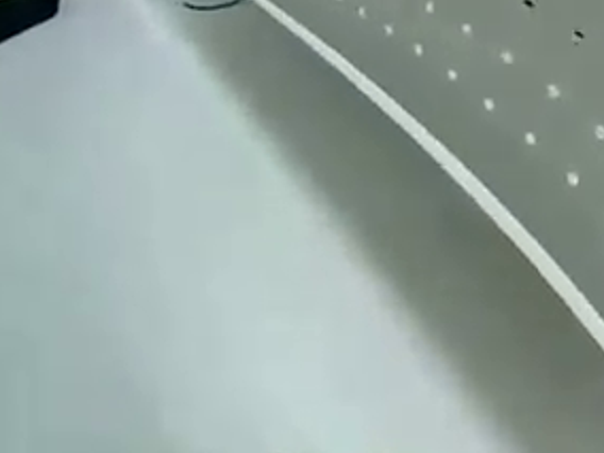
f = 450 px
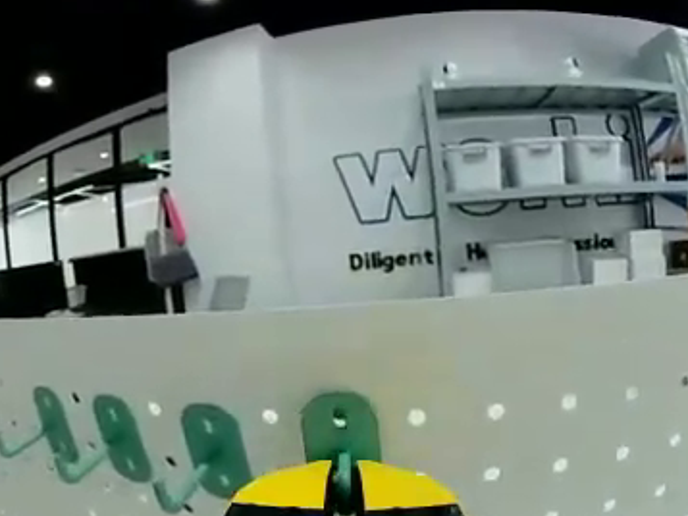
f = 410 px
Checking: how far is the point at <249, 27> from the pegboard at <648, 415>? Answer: about 2832 mm
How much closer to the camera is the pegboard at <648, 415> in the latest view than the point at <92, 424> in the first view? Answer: 27 mm
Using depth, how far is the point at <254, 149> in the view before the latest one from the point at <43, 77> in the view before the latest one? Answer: about 193 mm
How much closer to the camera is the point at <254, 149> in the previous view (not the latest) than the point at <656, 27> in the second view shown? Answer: 1785 mm
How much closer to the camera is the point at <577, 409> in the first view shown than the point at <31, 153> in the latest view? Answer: 3455 mm
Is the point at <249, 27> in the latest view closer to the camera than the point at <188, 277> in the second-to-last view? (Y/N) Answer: N
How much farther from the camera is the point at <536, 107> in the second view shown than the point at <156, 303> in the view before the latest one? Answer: 1966 mm
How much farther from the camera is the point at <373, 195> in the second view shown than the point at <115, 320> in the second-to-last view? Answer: 2365 mm
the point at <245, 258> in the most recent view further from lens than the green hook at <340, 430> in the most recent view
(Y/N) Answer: Y
